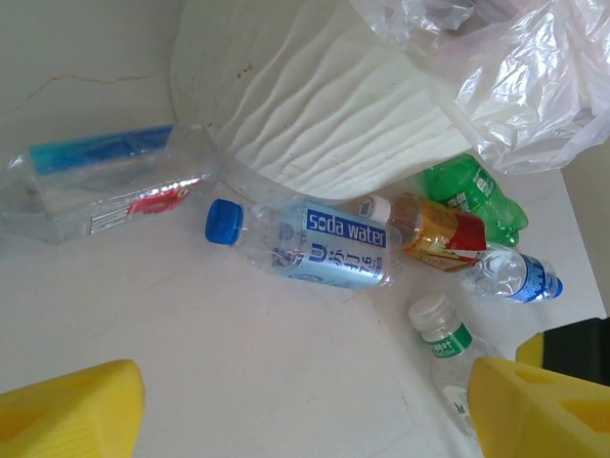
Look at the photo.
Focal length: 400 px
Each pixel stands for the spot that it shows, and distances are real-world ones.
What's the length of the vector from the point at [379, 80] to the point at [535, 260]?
14.1 in

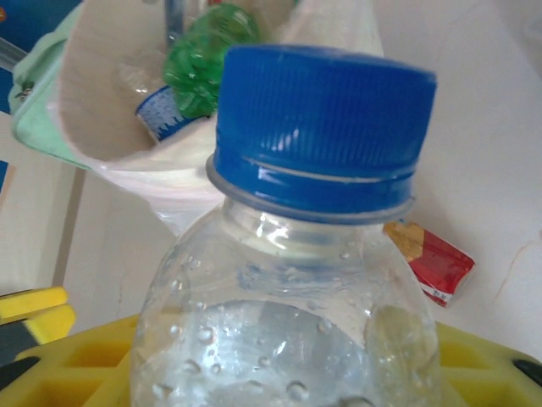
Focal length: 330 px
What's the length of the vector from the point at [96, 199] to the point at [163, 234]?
9.8 in

